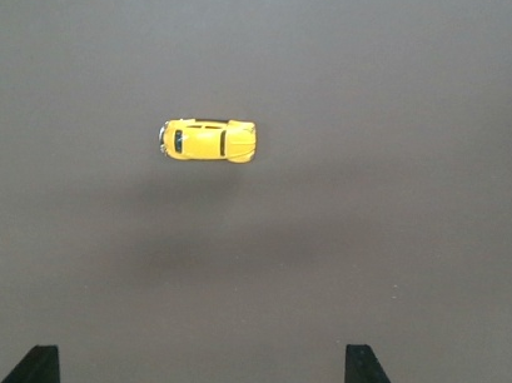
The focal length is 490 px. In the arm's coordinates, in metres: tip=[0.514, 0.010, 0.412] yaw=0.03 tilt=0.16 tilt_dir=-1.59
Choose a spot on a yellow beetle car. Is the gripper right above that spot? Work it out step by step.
Yellow beetle car: pixel (208, 140)
Going straight down, the gripper lands at: (227, 140)
Offset right in the picture ≈ -0.021 m
Offset up in the picture ≈ 0.001 m
Picture right, in the arm's axes = (cos(yaw), sin(yaw)) = (cos(0.03), sin(0.03)) = (1.000, 0.030)
Picture up, in the arm's axes = (-sin(yaw), cos(yaw)) = (-0.030, 1.000)
Move = offset right · picture right + offset up · picture up = -0.021 · (1.000, 0.030) + 0.001 · (-0.030, 1.000) = (-0.021, 0.000) m
New position = tip + move = (0.514, 0.010) + (-0.021, 0.000) = (0.493, 0.010) m
Length of the move = √((-0.021)² + 0.000²) = 0.021 m
Lined up (within 0.02 m)? 0.021 ≥ 0.02, so no
